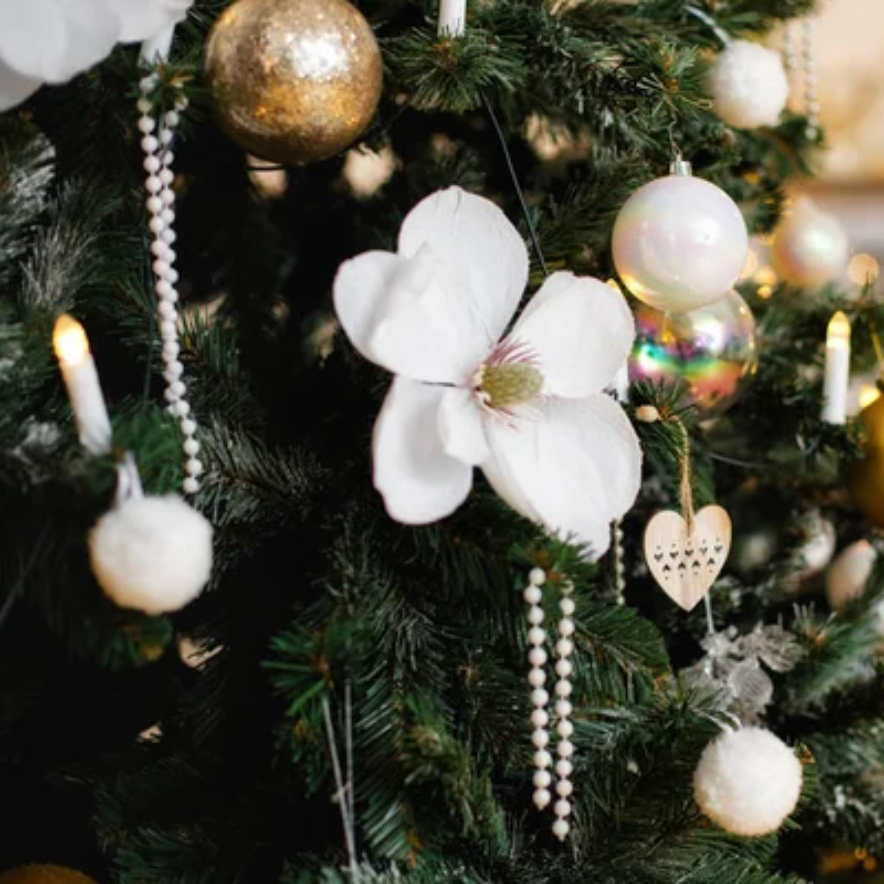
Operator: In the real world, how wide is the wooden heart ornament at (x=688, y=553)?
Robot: Around 2 in, I'd say.
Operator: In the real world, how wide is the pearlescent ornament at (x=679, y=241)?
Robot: Around 3 in, I'd say.
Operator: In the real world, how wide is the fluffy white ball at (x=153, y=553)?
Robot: Around 2 in, I'd say.
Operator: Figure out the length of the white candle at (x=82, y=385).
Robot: 3 in or so.
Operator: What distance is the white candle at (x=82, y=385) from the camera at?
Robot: Looks like 39 in.
